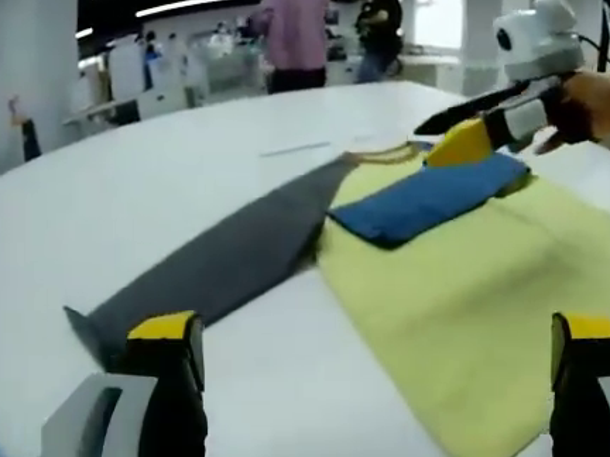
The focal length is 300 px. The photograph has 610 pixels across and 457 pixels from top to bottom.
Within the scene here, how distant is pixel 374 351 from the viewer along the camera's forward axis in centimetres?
18.7

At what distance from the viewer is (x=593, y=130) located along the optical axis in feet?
0.522

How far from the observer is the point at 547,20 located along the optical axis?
0.446 ft

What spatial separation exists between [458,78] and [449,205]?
3.151 meters

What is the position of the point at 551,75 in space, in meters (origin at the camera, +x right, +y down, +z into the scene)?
(0.191, -0.120, 0.154)

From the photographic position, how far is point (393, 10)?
5.586 ft

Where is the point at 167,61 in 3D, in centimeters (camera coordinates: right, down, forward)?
(-116.3, -122.0, 191.4)

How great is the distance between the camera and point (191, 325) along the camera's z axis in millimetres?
101

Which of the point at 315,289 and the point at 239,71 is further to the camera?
the point at 239,71

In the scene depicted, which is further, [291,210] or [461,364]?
[291,210]

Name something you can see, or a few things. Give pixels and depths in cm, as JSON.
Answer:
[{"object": "folded blue cloth", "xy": [425, 198], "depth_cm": 32.7}, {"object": "white table", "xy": [165, 169], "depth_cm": 49.9}, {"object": "long dark grey sheet", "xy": [229, 257], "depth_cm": 28.6}, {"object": "larger pale yellow sheet", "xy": [504, 296], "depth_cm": 19.8}]

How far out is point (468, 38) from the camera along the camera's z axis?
3447 mm

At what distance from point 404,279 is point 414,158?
0.260 m

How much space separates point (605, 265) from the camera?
185 mm

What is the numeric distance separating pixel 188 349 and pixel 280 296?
0.507 ft

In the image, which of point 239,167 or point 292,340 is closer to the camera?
point 292,340

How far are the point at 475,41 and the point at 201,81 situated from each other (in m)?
3.972

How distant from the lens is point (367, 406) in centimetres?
15.7
